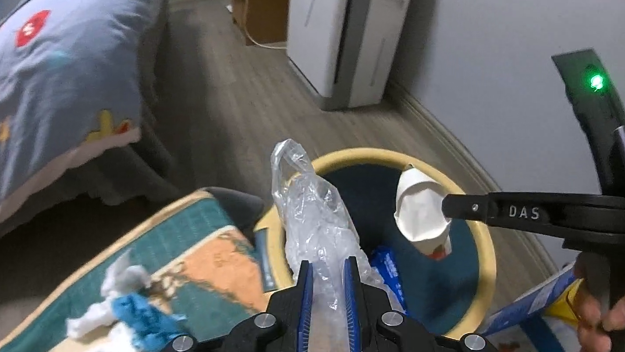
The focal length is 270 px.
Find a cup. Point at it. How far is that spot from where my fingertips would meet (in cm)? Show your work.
Where the fingertips would meet: at (329, 272), depth ≈ 13.1 cm
Cup: at (418, 210), depth ≈ 20.1 cm
Forward = object depth - fingertip depth = 20.1 - 13.1 = 7.0 cm
Right of the fingertips ≈ 6.8 cm
Down from the fingertips ≈ -2.9 cm
Distance = √(forward² + right² + down²) = √(7.0² + 6.8² + (-2.9)²) = 10.2 cm
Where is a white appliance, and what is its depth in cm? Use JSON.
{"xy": [352, 12], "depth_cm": 57.4}
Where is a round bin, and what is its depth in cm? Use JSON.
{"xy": [484, 237], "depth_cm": 28.6}
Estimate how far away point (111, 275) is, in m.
0.19
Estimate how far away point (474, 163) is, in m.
0.68
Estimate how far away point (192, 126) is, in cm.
71.3
